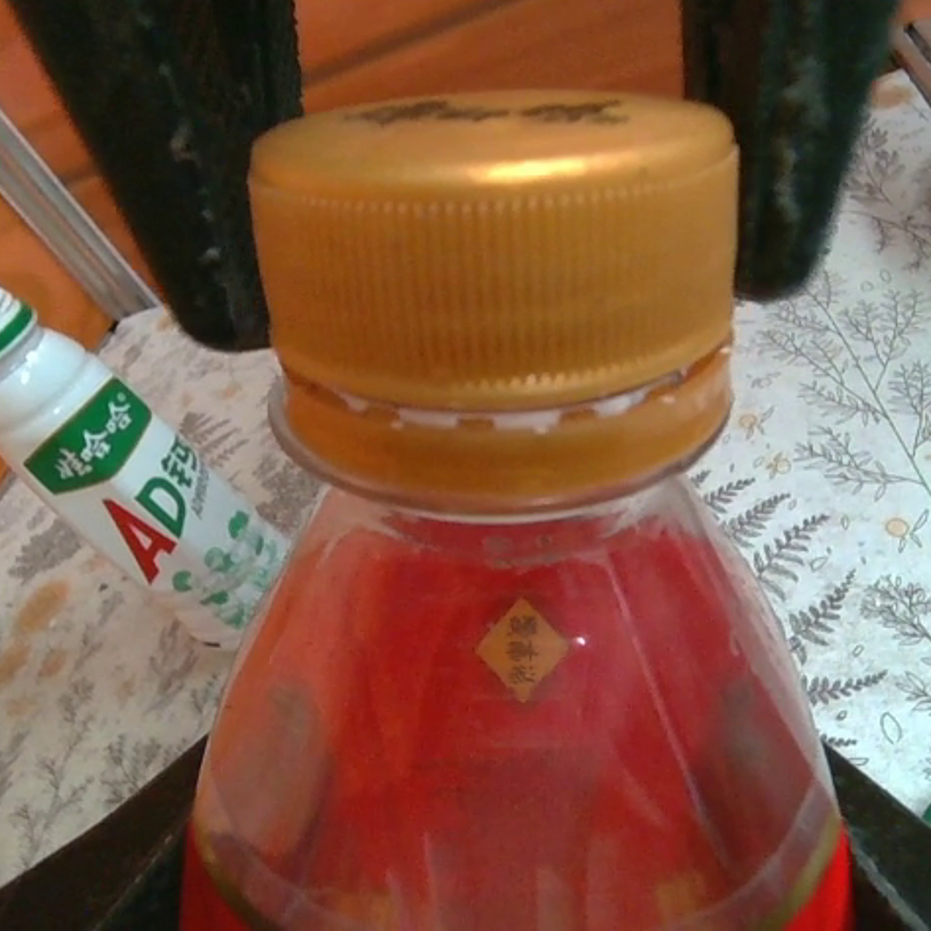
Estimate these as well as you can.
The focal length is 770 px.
<question>If the column index for the white bottle near (63, 420) were accidentally copied from the red bottle near (514, 713), would it be too small or too large, with columns numbered left to right?</question>
<answer>Too large.</answer>
<question>Suppose I rotate this shot 90° counterclockwise to make it portrait. Will the white bottle near (63, 420) sit higher or lower in the frame than the red bottle near (514, 713)?</question>
<answer>Lower.</answer>
